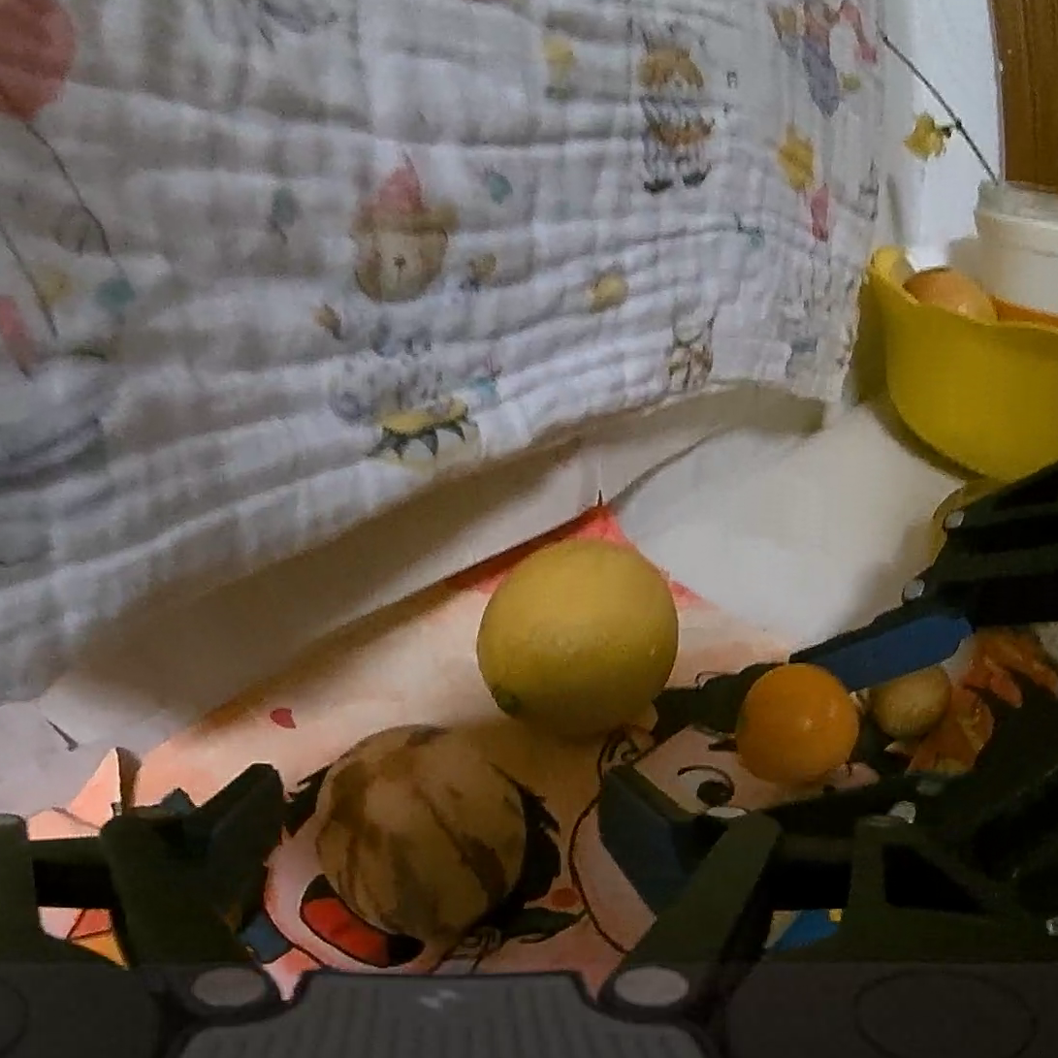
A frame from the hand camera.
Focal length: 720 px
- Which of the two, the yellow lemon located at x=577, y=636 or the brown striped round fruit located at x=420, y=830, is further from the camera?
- The yellow lemon.
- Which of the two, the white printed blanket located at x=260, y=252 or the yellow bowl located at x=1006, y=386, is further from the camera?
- The yellow bowl.
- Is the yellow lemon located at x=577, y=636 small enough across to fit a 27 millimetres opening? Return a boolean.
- False
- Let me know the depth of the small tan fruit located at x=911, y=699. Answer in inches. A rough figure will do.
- It's roughly 7 inches from the lens.
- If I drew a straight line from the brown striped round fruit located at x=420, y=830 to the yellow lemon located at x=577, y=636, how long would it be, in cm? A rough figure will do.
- I get 7 centimetres.
